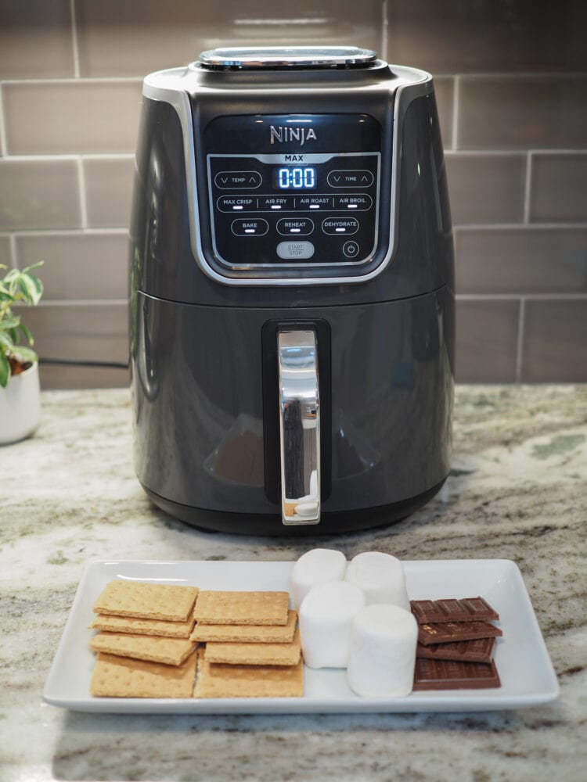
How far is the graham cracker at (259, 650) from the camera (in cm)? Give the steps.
Endpoints: (206, 661), (301, 647)
Actual size ~ 6.0 cm
Size in pixels = sqrt((301 - 206)**2 + (661 - 647)**2) = 96 px
Focal length ~ 930 px
Depth = focal length * actual size / size in pixels = 930 * 6.0 / 96 = 58.1 cm
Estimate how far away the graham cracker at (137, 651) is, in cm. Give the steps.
Endpoints: (89, 644), (192, 653)
Actual size ~ 6.7 cm
Size in pixels = sqrt((192 - 89)**2 + (653 - 644)**2) = 103 px
Depth = focal length * actual size / size in pixels = 930 * 6.7 / 103 = 60.5 cm
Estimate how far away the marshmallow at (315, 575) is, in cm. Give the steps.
Endpoints: (289, 595), (345, 557)
Actual size ~ 4.7 cm
Size in pixels = sqrt((345 - 289)**2 + (595 - 557)**2) = 68 px
Depth = focal length * actual size / size in pixels = 930 * 4.7 / 68 = 64.3 cm
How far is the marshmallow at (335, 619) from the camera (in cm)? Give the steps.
Endpoints: (341, 580), (315, 669)
Actual size ~ 5.9 cm
Size in pixels = sqrt((341 - 315)**2 + (669 - 580)**2) = 93 px
Depth = focal length * actual size / size in pixels = 930 * 5.9 / 93 = 59.0 cm
